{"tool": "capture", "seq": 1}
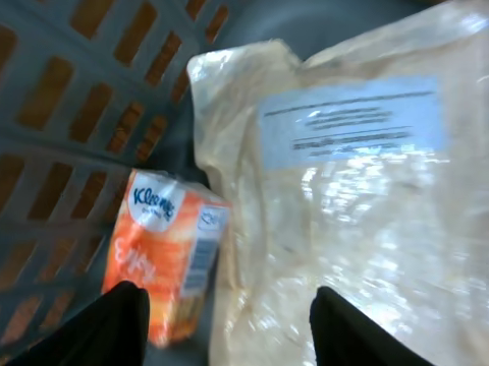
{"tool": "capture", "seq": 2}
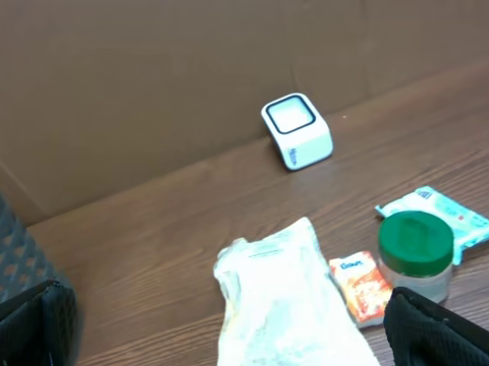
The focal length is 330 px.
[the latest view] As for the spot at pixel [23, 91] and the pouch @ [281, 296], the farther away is the spot at pixel [23, 91].
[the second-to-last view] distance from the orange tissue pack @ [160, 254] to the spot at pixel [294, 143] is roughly 7.7 cm
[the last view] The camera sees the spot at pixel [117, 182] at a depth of 74.8 cm.
